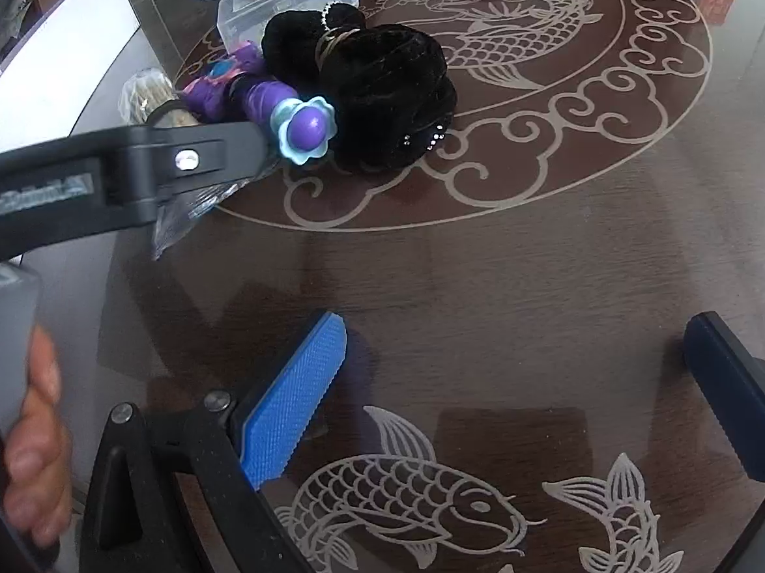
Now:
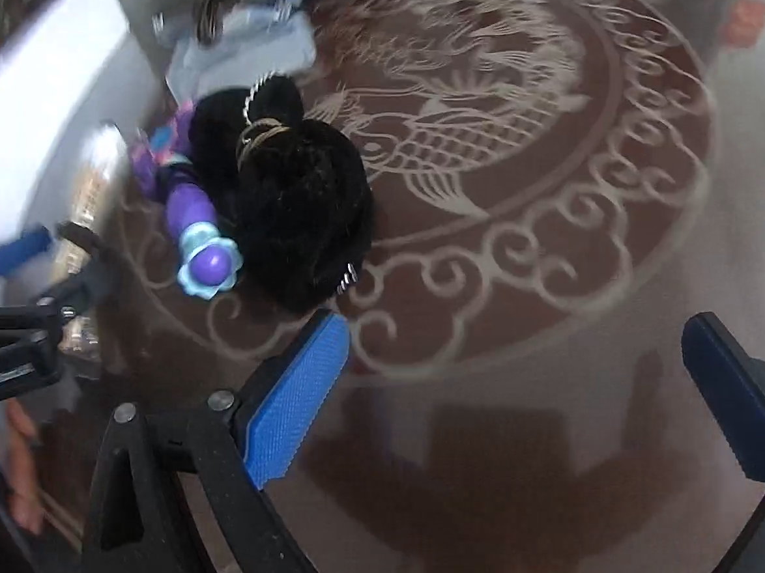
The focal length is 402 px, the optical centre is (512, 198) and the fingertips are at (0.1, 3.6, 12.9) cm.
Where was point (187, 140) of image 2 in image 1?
[255, 58]
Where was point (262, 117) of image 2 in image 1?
[340, 25]
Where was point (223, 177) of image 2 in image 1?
[297, 80]
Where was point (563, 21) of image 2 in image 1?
out of view
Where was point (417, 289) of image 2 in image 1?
[500, 141]
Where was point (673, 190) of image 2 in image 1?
[684, 68]
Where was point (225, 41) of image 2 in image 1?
out of view
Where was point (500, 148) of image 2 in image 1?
[543, 47]
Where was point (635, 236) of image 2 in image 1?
[663, 95]
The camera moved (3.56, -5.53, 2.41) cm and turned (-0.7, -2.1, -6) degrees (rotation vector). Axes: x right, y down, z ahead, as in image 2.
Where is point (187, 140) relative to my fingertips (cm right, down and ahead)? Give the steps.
Same point in image 1: (255, 58)
Lens distortion: too large to triangulate
Depth ≈ 13.6 cm
Right of the camera ≈ -14.7 cm
Down from the camera ≈ -2.7 cm
From the fingertips = (right, down, depth) − fingertips = (-14.7, -2.7, 13.6) − (0.1, 3.6, 12.9) = (-14.8, -6.3, 0.7) cm
Would the fingertips close on that exact spot? no
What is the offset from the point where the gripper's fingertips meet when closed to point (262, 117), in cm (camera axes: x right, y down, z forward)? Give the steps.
Same point in image 1: (340, 25)
Lens distortion: too large to triangulate
Depth ≈ 13.6 cm
Right of the camera ≈ -10.0 cm
Down from the camera ≈ -3.3 cm
From the fingertips = (right, down, depth) − fingertips = (-10.0, -3.3, 13.6) − (0.1, 3.6, 12.9) = (-10.1, -6.9, 0.7) cm
Would the fingertips close on that exact spot? no
